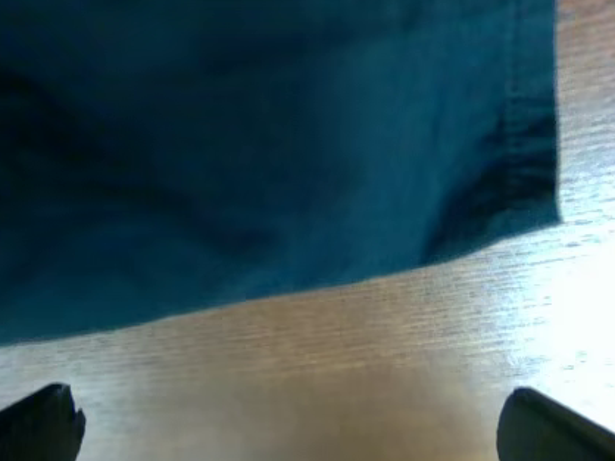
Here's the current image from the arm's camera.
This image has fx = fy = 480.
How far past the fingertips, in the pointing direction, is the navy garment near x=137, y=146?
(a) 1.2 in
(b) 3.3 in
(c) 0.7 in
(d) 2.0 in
(b)

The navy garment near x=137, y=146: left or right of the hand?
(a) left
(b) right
(a)

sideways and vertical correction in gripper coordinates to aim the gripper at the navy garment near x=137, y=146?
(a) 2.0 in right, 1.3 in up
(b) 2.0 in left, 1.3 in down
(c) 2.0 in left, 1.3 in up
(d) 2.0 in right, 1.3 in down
(c)

